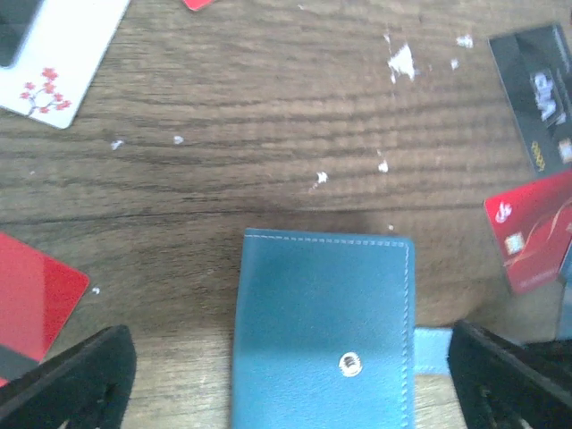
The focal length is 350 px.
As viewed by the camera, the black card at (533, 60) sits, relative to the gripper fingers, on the right.
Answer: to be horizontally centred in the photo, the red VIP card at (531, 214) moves left.
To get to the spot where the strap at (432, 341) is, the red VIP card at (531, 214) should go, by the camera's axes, 2.5in to the left, 2.5in down and 0.8in back.
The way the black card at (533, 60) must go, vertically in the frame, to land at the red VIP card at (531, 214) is down.
